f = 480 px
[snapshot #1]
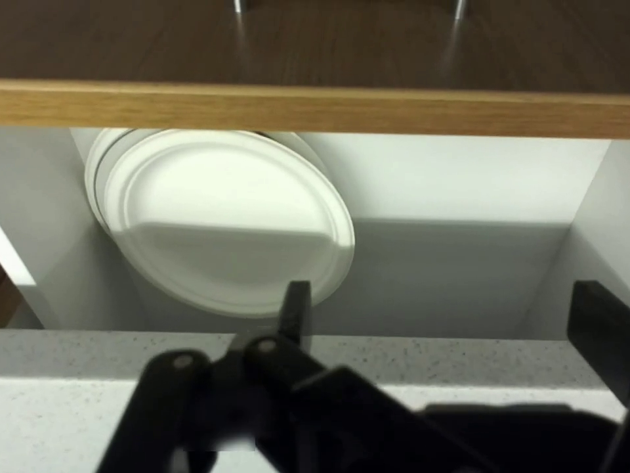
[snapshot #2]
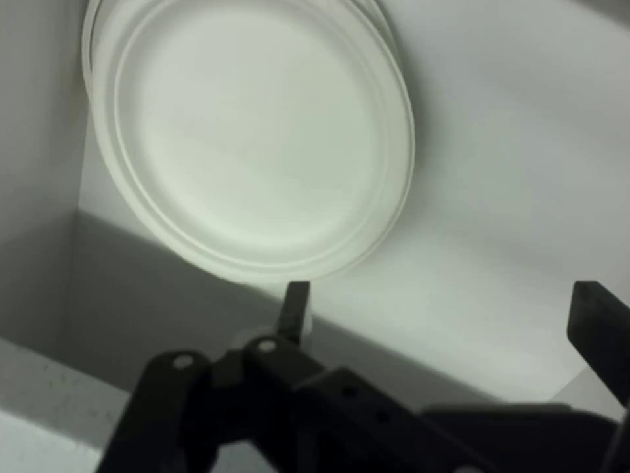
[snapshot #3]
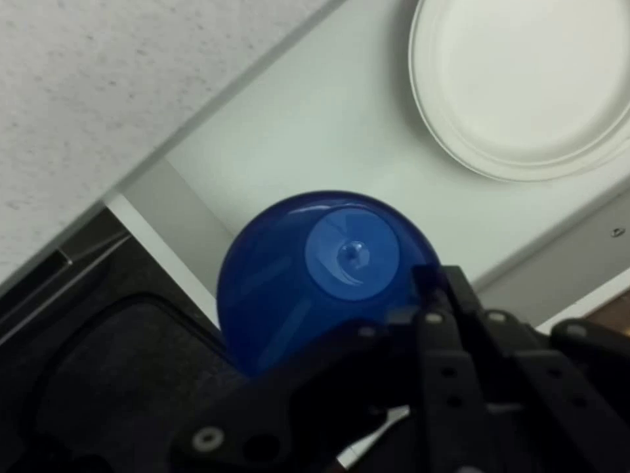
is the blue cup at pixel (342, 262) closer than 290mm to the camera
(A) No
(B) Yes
(B) Yes
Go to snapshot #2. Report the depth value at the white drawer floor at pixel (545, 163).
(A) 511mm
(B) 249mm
(B) 249mm
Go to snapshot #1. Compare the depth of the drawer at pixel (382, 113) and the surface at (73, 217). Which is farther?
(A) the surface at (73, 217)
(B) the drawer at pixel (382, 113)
(A) the surface at (73, 217)
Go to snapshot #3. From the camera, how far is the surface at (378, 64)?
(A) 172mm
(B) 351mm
(B) 351mm
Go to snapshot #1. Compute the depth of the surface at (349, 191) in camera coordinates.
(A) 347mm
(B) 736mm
(A) 347mm
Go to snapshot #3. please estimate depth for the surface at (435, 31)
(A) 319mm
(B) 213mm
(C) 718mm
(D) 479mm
(A) 319mm
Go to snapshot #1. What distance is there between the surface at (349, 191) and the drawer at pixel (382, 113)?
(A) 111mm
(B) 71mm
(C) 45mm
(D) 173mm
(D) 173mm
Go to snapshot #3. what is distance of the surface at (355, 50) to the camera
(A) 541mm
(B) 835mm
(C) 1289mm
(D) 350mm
(D) 350mm
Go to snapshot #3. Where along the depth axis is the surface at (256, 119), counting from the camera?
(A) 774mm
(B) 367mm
(B) 367mm
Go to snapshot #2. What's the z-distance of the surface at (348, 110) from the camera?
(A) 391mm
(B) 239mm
(B) 239mm
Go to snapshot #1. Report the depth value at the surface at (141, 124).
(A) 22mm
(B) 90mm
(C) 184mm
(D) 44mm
(C) 184mm
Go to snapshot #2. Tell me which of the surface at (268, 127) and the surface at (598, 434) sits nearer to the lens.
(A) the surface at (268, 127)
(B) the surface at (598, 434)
(B) the surface at (598, 434)
